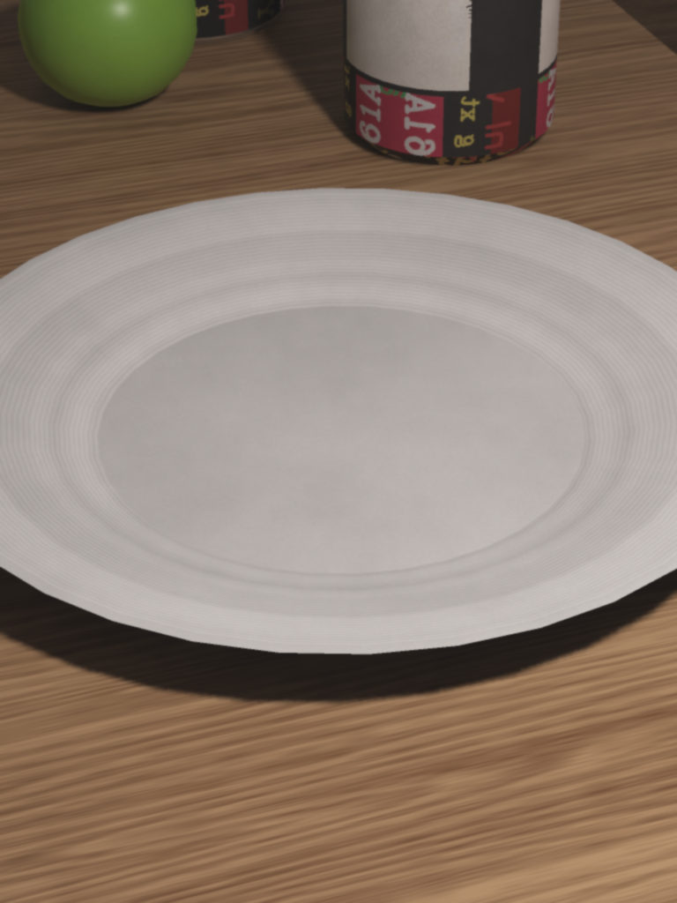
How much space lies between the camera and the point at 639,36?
0.82 m

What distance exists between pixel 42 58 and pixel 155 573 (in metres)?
0.29

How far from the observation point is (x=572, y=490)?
555 mm

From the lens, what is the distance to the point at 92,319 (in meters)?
0.62

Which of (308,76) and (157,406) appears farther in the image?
(308,76)

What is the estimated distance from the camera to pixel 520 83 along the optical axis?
2.334 ft

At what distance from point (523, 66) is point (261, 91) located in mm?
115

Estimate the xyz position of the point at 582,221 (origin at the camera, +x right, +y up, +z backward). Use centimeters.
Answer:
(8.0, 7.5, -69.2)

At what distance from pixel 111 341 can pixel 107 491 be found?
73 mm

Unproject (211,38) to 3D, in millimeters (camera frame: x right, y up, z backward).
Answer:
(-49, 159, -809)

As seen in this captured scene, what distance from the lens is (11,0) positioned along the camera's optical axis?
0.85 meters

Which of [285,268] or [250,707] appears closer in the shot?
[250,707]

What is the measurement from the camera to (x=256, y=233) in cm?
65.6

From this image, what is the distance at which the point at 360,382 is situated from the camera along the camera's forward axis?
60.2 centimetres

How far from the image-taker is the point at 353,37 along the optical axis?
71.7 cm

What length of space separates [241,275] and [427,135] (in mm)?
107

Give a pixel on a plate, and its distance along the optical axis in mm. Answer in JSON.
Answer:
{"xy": [338, 421], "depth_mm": 585}
